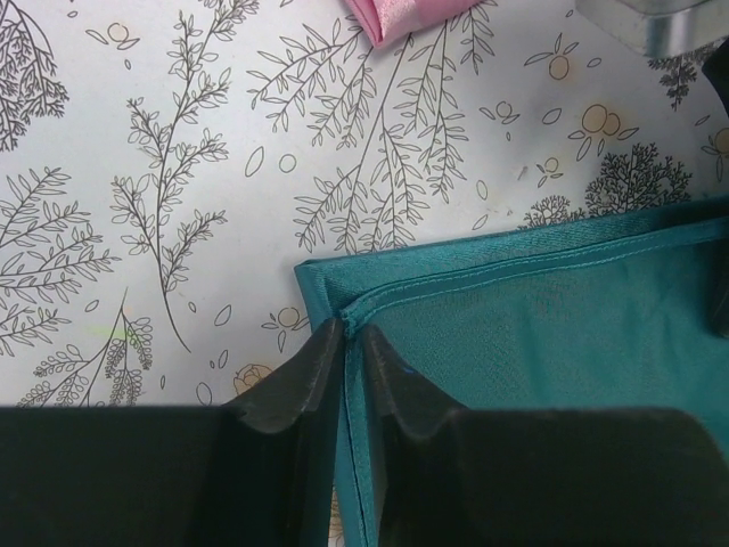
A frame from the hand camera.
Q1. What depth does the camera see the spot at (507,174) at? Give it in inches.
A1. 6.7 inches

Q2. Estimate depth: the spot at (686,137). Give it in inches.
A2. 7.0 inches

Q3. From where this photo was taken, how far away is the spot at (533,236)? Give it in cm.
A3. 17.0 centimeters

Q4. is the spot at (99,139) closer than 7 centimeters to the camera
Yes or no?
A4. no

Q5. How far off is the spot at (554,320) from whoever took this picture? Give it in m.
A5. 0.178 meters

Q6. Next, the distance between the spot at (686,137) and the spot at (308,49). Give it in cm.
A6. 15.3 centimeters

